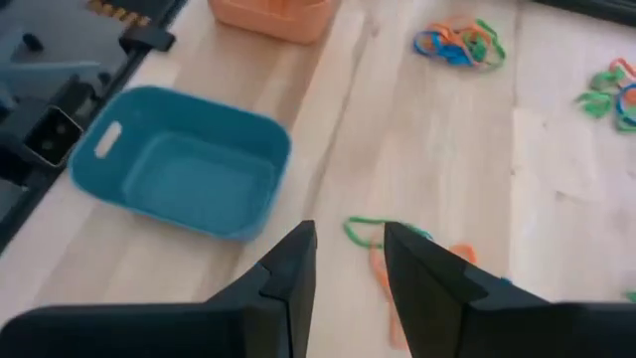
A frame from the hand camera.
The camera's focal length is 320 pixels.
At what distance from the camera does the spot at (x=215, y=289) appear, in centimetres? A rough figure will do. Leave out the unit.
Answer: 26
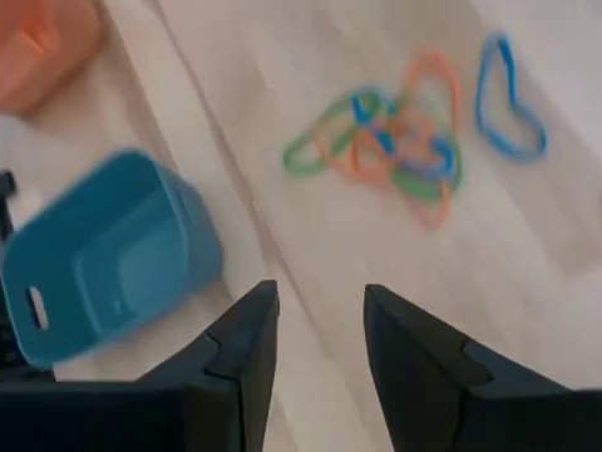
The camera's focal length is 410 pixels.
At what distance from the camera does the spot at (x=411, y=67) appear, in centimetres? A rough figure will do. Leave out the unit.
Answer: 27
